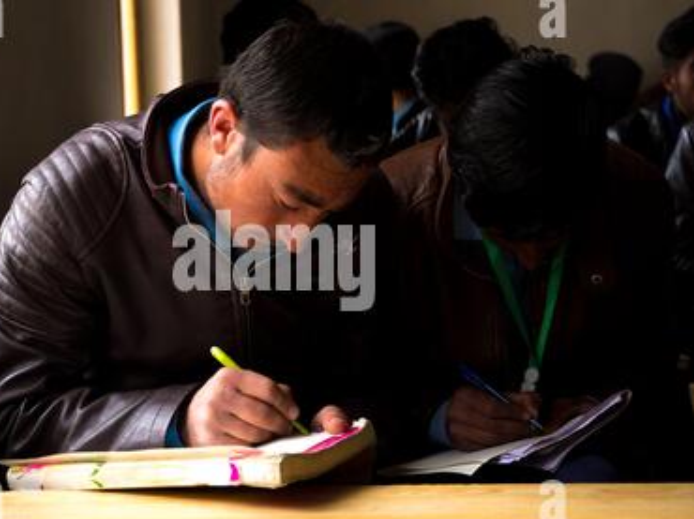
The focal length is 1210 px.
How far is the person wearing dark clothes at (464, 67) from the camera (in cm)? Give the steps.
Endpoints: (493, 20), (423, 99)
Physical span ≈ 26.1 cm
Apparent span = √((493 − 423)² + (99 − 20)²) = 106 px
Distance = focal length × physical span / apparent span = 1210 × 26.1 / 106 = 297.9 cm
